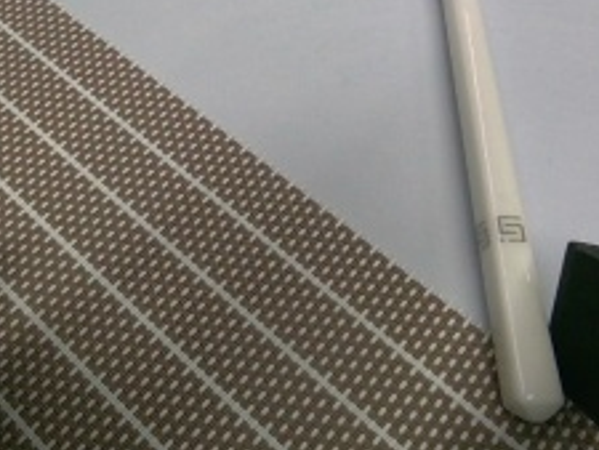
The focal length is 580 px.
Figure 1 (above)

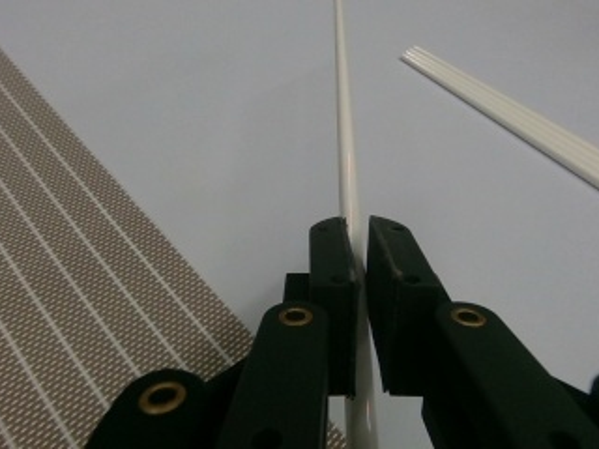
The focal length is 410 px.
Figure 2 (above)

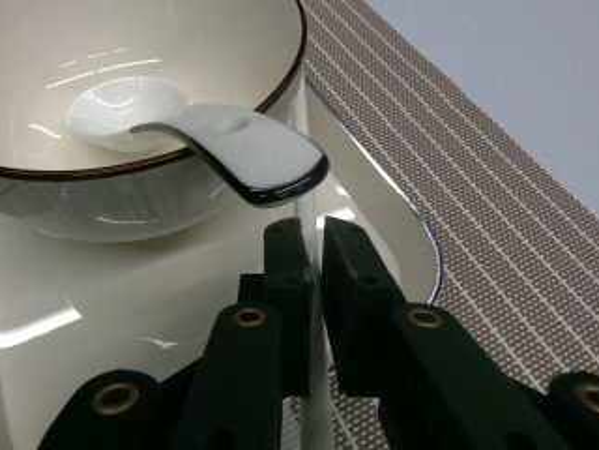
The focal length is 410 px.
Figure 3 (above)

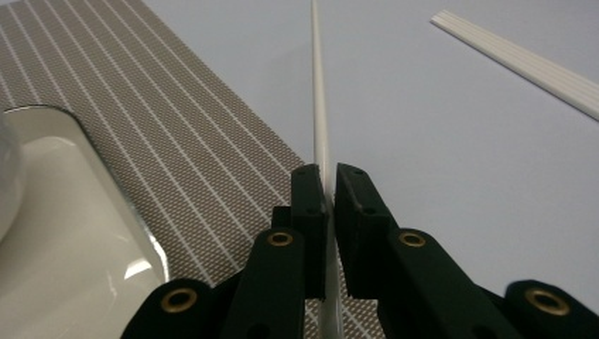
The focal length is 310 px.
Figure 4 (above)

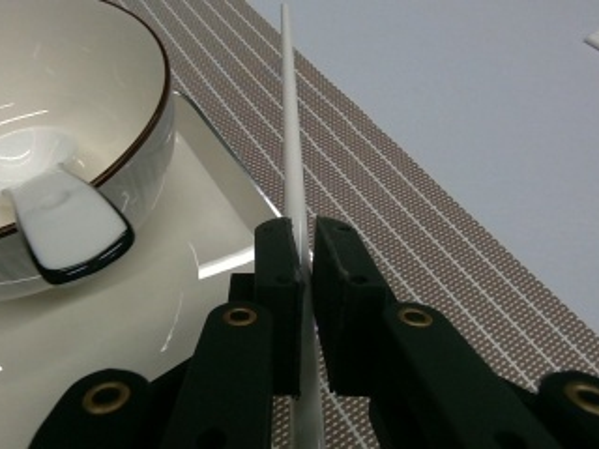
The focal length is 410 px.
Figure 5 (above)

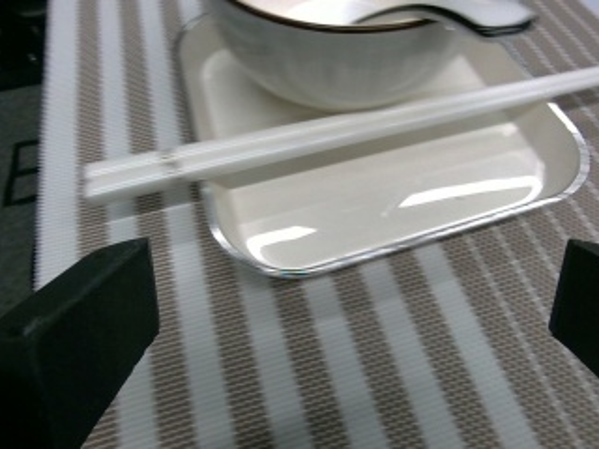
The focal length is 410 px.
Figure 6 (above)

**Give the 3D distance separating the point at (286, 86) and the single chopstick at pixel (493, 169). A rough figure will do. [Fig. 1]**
I'd say 45 mm.

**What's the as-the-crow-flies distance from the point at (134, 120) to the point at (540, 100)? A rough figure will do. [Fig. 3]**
Approximately 204 mm.

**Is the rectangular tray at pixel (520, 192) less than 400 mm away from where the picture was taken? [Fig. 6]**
yes

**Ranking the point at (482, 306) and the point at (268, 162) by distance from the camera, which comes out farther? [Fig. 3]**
The more distant is the point at (482, 306).

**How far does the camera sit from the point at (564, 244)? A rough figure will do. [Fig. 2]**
It's 188 mm away.

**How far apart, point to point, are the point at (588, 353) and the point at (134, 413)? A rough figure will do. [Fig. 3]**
That's roughly 155 mm.

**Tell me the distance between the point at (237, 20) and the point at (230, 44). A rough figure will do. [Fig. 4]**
They're about 33 mm apart.

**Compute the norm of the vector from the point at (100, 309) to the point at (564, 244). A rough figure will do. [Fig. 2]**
Roughly 206 mm in a straight line.

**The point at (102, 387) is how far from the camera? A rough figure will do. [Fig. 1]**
I'd say 92 mm.

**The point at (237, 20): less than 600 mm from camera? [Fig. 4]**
yes

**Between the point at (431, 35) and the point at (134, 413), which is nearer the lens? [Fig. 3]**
the point at (134, 413)

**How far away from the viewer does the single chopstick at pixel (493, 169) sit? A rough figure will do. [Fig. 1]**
The single chopstick at pixel (493, 169) sits about 118 mm away.

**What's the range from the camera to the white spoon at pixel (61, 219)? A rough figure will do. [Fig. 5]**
74 mm, roughly.

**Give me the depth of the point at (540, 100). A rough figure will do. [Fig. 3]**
Looks like 221 mm.

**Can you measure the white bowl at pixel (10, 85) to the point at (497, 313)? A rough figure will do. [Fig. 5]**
Straight line: 211 mm.

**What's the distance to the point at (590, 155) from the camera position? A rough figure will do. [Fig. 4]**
Estimated at 191 mm.

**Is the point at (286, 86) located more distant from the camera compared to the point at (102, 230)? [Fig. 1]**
yes

